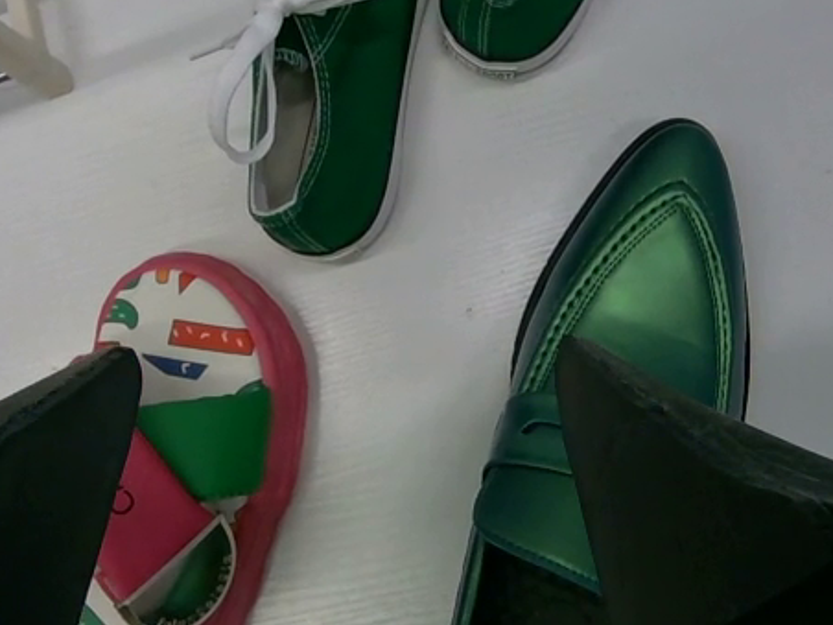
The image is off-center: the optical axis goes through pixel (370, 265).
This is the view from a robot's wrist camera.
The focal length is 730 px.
(1) Find x, y, z, in centimetres, such that the dark teal slip-on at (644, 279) is at the fingertip point plus (x, y, z) along the camera axes x right, y down, z forward.
Solution: (11.3, -1.4, 13.8)
(2) With x right, y down, z forward as the camera axes, give the position of the flip-flop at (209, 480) relative to the gripper's fingertips in centimetres.
Solution: (-6.1, 6.9, 15.0)
